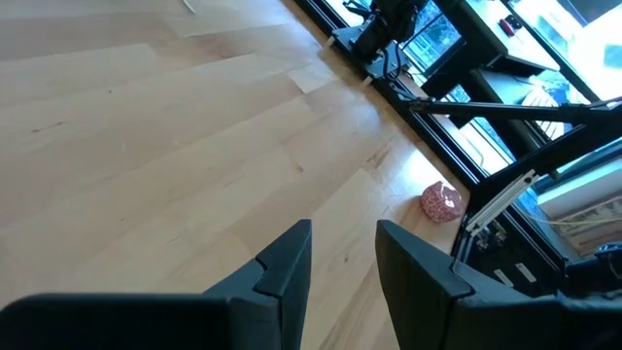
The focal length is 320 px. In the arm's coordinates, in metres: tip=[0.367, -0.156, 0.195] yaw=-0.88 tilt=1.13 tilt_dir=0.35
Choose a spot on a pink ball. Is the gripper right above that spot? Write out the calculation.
Pink ball: pixel (441, 200)
Where the gripper would land: (178, 335)
Error right in the image ≈ 0.321 m
Error up in the image ≈ 0.216 m
Image right, in the arm's axes = (cos(yaw), sin(yaw)) = (cos(-0.88), sin(-0.88)) = (0.637, -0.771)
Image up, in the arm's axes = (-sin(yaw), cos(yaw)) = (0.771, 0.637)
Move = error right × image right + error up × image up = 0.321 × (0.637, -0.771) + 0.216 × (0.771, 0.637) = (0.371, -0.110) m
Target = tip + move = (0.367, -0.156) + (0.371, -0.110) = (0.738, -0.266) m
Distance to move = √(0.371² + (-0.110)²) = 0.387 m
Lined up (within 0.02 m)? 0.387 ≥ 0.02, so no
